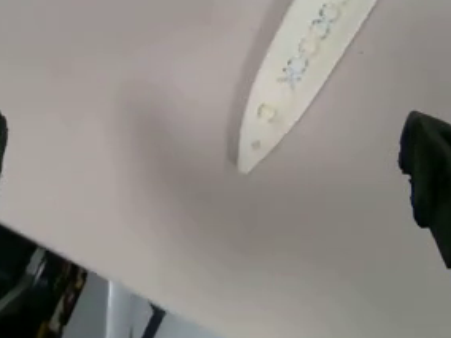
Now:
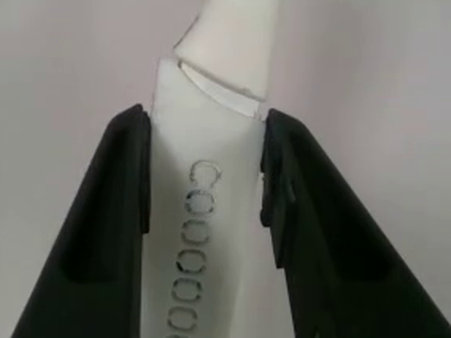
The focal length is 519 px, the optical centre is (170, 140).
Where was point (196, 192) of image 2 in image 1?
moved
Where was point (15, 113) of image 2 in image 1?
out of view
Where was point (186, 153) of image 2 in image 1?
moved
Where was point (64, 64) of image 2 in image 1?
out of view
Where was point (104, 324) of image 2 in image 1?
on the gripper
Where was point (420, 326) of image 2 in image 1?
on the gripper
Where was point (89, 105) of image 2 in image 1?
out of view
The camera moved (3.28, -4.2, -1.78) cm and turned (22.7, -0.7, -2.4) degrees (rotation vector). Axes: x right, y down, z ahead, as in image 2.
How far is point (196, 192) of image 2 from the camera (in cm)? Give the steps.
Match in image 1: it moved, so can't triangulate
Estimated depth ≈ 11.8 cm
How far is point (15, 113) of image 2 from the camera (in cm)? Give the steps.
Match in image 1: out of view, so can't triangulate
Estimated depth ≈ 21.2 cm
